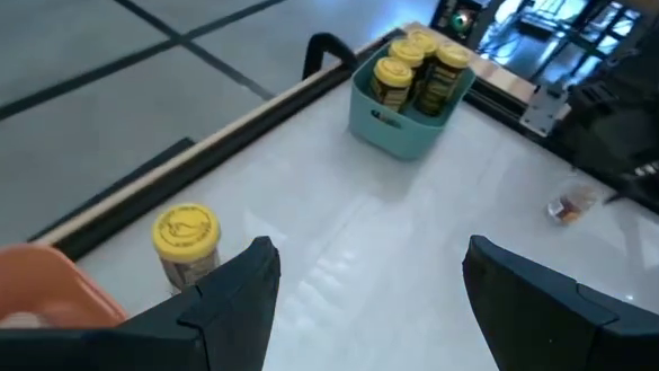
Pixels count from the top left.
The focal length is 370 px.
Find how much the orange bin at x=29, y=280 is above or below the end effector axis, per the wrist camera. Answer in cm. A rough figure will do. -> down: 11 cm
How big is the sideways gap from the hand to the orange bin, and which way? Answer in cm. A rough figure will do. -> left: 26 cm
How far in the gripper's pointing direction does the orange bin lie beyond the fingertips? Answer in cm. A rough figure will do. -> approximately 15 cm
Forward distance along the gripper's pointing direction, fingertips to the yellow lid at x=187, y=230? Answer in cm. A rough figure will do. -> approximately 16 cm
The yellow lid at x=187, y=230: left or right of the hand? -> left
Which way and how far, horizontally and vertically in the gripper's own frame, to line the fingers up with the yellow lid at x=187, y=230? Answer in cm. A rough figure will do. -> left: 13 cm, down: 7 cm
